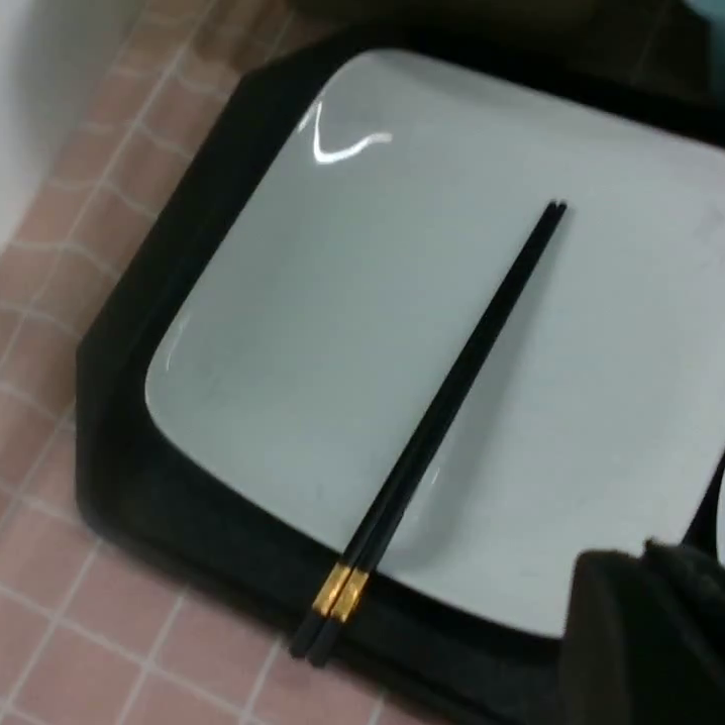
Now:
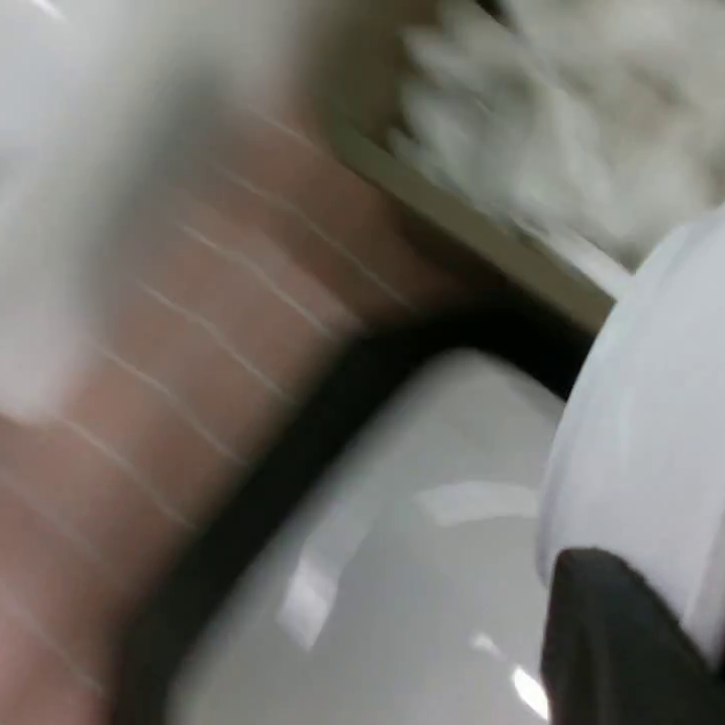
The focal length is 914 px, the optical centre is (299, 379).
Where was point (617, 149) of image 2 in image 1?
out of view
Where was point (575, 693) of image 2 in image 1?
on the gripper
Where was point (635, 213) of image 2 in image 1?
out of view
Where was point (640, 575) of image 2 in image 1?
on the gripper
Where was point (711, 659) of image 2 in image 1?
on the gripper
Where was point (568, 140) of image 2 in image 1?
out of view
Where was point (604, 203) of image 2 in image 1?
out of view
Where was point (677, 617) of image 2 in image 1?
on the gripper
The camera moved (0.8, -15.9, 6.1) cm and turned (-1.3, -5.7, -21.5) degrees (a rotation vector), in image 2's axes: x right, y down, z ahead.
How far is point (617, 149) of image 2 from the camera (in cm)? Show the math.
Same point in image 1: out of view, so can't triangulate
Depth ~ 42.4 cm
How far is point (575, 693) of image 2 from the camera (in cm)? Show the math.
Same point in image 1: it moves with the camera, so can't triangulate
Depth ~ 8.4 cm
